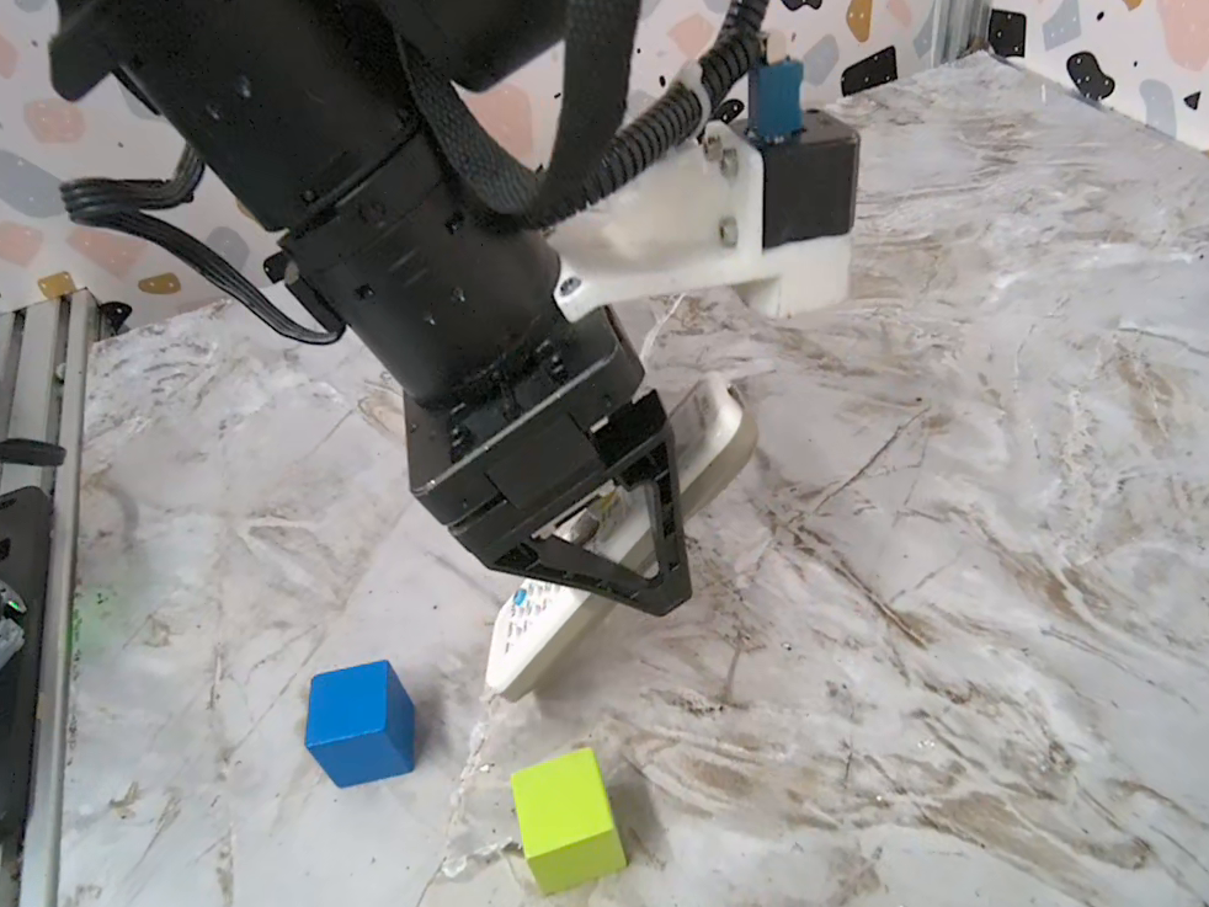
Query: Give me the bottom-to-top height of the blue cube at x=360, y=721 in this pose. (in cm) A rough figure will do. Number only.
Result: 3
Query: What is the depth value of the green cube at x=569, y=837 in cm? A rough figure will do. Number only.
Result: 26
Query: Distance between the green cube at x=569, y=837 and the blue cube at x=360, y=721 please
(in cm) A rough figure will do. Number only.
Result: 9
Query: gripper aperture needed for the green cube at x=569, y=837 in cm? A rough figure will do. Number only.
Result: 3
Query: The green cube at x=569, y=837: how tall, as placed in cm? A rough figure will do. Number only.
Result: 3
